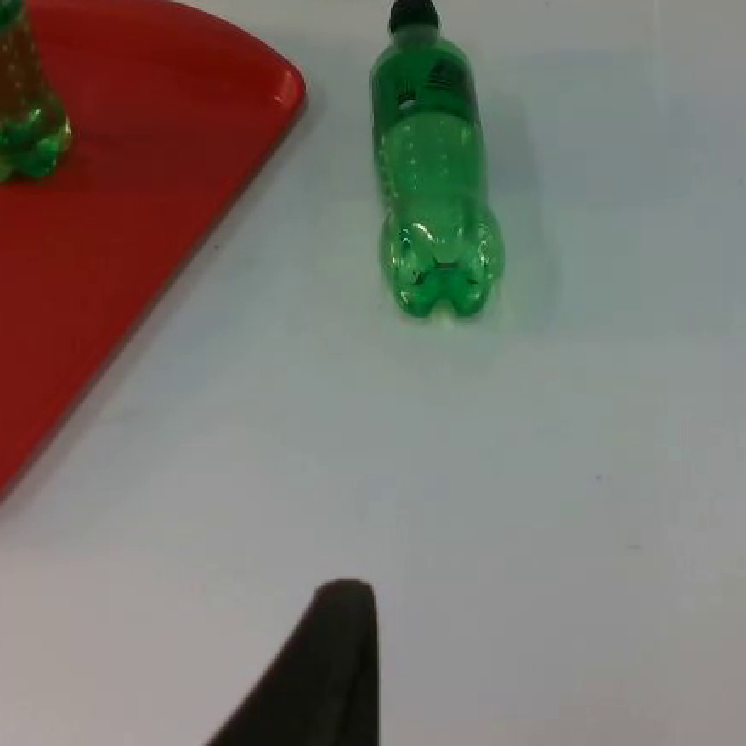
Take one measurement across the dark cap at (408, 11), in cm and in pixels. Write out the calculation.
Physical span ≈ 2.6 cm
Edges: (391, 14), (435, 9)
Apparent span = √((435 - 391)² + (14 - 9)²) = 44 px
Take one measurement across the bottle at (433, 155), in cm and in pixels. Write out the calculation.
Physical span ≈ 5.5 cm
Edges: (376, 159), (483, 152)
Apparent span = √((483 - 376)² + (159 - 152)²) = 107 px
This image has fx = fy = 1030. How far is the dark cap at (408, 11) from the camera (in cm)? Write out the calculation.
Distance = focal length · physical span / apparent span = 1030 · 2.6 / 44 = 60.9 cm
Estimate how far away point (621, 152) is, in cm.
59.1
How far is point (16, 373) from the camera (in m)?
0.502
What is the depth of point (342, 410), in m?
0.479
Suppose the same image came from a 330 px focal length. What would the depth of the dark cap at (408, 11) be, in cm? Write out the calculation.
Distance = focal length · physical span / apparent span = 330 · 2.6 / 44 = 19.5 cm
